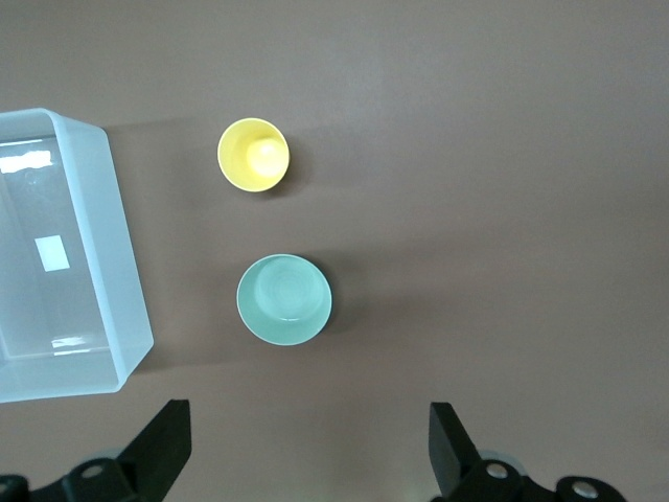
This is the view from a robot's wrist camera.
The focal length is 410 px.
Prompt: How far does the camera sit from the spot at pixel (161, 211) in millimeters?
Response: approx. 532 mm

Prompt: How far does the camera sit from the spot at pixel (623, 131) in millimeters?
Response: approx. 498 mm

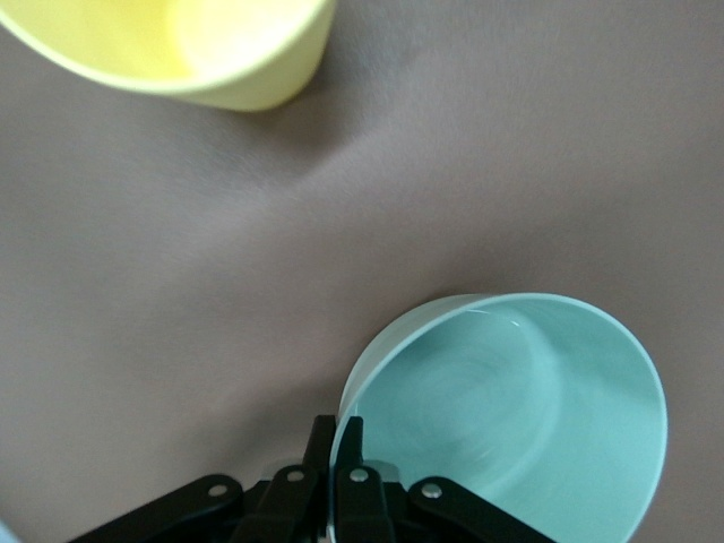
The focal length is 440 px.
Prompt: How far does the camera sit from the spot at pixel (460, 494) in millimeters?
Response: approx. 108 mm

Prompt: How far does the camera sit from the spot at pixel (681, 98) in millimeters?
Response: approx. 168 mm

